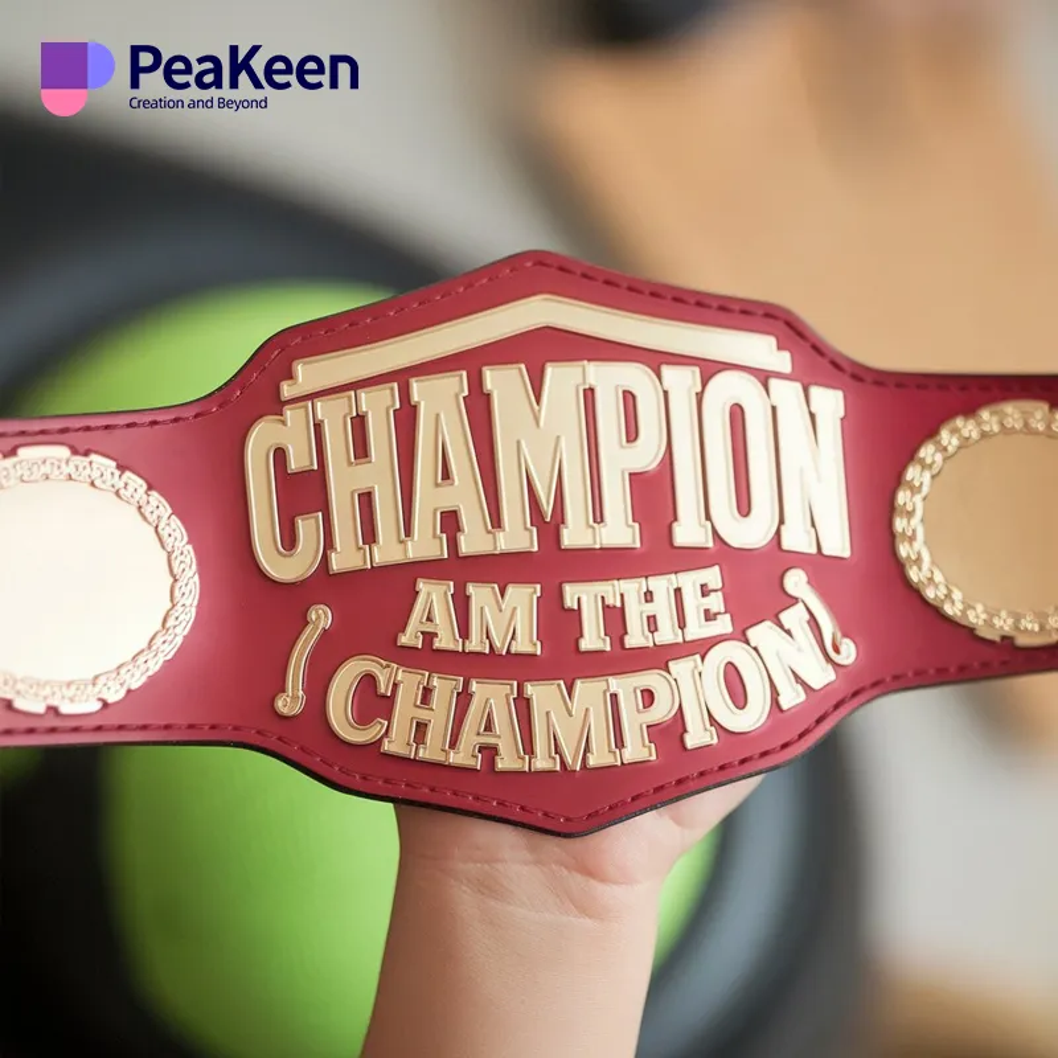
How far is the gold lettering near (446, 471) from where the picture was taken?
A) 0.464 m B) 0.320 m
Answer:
B
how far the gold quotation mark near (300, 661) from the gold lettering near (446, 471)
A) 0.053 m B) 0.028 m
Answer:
A
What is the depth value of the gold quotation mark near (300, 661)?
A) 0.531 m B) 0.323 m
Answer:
B
